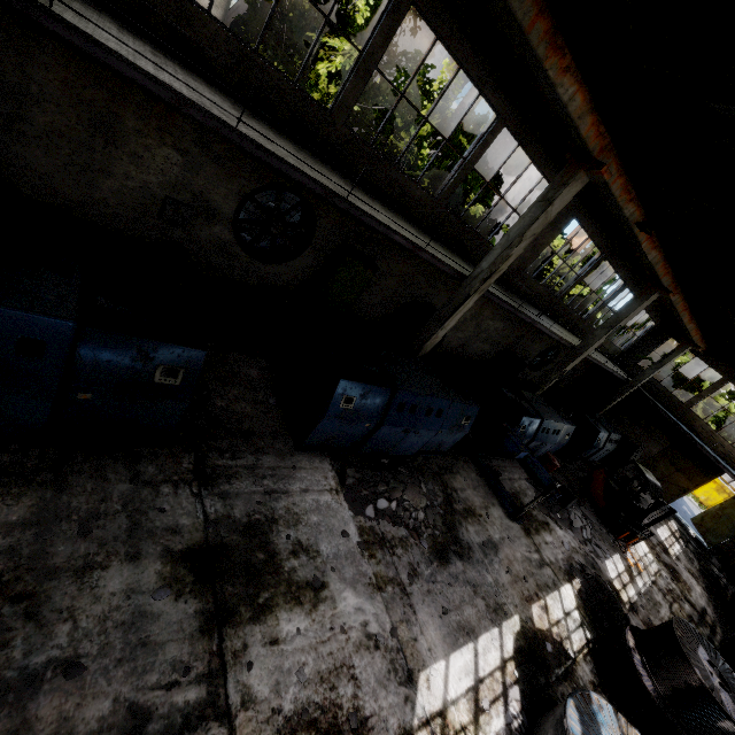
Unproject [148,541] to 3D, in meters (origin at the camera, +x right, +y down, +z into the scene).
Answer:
(-2.82, 2.24, 4.73)

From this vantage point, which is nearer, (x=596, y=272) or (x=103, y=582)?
(x=103, y=582)

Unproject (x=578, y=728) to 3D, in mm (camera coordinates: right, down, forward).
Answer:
(3196, 5478, 5574)

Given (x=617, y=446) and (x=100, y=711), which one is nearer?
(x=100, y=711)

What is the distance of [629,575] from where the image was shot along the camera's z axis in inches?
499

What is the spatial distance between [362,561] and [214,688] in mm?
2887

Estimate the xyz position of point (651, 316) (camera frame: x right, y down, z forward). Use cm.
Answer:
(1822, -328, 2356)

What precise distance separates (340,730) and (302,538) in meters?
2.40

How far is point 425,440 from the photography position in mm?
9469

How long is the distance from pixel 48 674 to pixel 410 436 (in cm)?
694

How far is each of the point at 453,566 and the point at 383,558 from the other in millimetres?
1919

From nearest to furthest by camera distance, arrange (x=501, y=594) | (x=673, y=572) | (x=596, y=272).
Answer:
(x=501, y=594), (x=673, y=572), (x=596, y=272)

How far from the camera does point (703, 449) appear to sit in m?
20.8

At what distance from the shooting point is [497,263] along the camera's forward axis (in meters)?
9.82

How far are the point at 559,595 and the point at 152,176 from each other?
1387 centimetres

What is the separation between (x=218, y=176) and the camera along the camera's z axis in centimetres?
845

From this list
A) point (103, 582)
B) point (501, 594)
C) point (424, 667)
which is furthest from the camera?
point (501, 594)

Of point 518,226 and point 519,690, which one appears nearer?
point 519,690

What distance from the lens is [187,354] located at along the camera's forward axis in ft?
16.8

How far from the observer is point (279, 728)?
4.20 metres

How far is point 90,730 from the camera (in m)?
3.38

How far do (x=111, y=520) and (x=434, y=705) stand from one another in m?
5.29

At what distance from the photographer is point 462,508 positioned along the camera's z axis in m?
9.48
